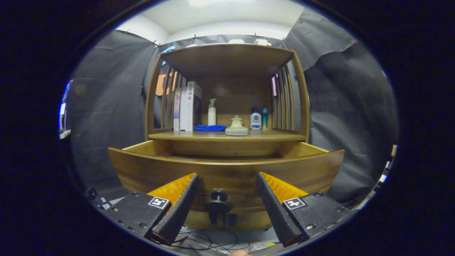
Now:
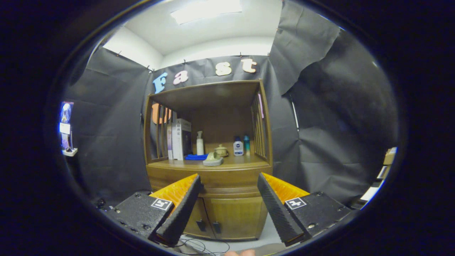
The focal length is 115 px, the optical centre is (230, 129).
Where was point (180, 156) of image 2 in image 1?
[189, 126]
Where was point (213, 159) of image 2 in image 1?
[240, 126]
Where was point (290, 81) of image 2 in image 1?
[306, 64]
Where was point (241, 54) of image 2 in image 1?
[256, 34]
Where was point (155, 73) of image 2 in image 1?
[161, 47]
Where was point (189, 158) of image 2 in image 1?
[201, 129]
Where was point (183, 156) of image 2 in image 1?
[193, 126]
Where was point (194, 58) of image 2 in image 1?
[206, 34]
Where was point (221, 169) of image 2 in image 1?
[251, 138]
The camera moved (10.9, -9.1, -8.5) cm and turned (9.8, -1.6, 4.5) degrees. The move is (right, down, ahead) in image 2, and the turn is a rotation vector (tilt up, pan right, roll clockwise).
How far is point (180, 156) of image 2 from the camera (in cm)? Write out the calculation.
Match in image 1: (189, 126)
Lens distortion: too large to triangulate
Depth by eye ~ 59.2 cm
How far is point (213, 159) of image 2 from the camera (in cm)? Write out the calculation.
Match in image 1: (240, 126)
Lens distortion: too large to triangulate
Depth by eye ~ 45.1 cm
